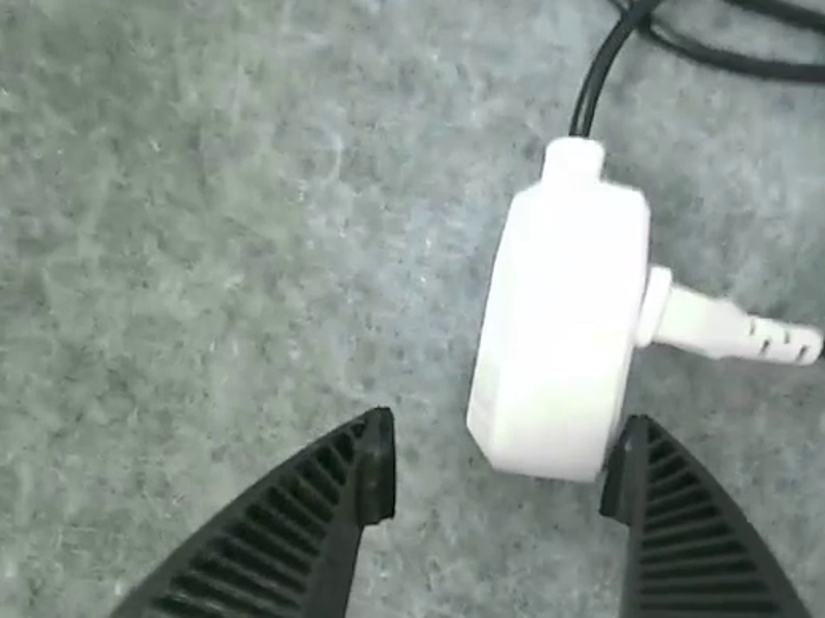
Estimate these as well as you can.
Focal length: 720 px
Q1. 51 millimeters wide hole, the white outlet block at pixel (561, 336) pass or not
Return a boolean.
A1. True

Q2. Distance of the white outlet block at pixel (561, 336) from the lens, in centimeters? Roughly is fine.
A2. Somewhere near 12 centimeters.

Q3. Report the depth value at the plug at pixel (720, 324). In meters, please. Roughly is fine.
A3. 0.13 meters, roughly.

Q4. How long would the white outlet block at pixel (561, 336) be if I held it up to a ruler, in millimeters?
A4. I'd say 60 millimeters.

